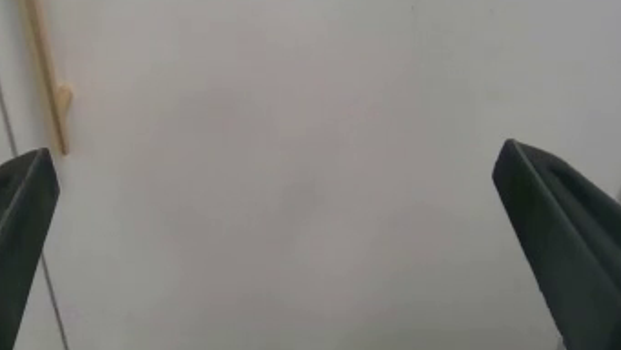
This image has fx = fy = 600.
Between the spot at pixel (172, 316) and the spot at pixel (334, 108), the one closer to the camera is the spot at pixel (334, 108).
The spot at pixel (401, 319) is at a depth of 47.2 centimetres.
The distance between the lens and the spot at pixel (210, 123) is 35.6 centimetres.
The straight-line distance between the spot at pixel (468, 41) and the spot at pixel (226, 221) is 18.6 centimetres.
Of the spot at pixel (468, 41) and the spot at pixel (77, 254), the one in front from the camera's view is the spot at pixel (468, 41).
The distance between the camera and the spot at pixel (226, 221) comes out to 40.0 centimetres.
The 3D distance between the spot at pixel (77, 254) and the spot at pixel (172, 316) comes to 9.0 centimetres.
